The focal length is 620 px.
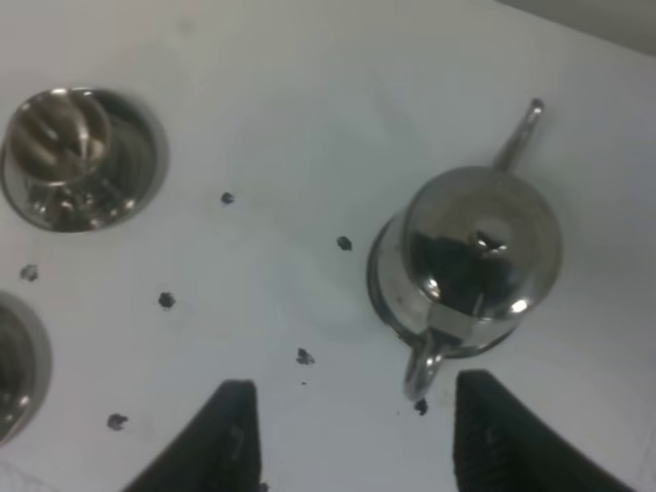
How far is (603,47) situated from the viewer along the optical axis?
0.415m

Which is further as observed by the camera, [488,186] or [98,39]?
[98,39]

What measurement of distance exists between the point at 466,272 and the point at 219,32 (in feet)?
0.819

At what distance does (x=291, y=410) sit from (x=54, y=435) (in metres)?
0.261

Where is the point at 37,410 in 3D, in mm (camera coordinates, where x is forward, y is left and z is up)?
(346, 160, -89)

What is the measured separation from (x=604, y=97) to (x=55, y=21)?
1.193 feet

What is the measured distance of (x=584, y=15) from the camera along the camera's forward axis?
0.442m

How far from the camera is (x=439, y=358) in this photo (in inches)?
11.25

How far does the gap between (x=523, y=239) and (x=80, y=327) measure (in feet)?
0.817

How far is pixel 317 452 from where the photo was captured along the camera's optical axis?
342mm

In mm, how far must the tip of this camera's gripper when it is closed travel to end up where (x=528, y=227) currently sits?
180

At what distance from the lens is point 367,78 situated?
1.333ft

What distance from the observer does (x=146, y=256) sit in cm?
37.1

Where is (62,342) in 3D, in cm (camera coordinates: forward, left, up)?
(35.6, 15.1, -5.3)

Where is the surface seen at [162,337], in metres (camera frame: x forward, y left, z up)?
(0.358, 0.095, -0.051)

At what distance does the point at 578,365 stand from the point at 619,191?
113mm

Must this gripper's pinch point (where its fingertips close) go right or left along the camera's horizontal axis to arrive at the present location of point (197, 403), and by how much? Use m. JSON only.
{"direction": "left", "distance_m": 0.077}

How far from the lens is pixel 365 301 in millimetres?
365

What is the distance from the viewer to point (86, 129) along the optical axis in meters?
0.365

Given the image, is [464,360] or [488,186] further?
[464,360]

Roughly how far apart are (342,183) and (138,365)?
162mm

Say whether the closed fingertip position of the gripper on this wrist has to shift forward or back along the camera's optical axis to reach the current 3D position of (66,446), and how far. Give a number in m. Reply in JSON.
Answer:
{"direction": "back", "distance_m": 0.027}

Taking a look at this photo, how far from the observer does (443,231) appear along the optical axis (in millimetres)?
274

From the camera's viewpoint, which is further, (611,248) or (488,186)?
(611,248)

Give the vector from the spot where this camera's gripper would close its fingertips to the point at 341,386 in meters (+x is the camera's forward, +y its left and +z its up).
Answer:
(0.232, -0.004, -0.047)
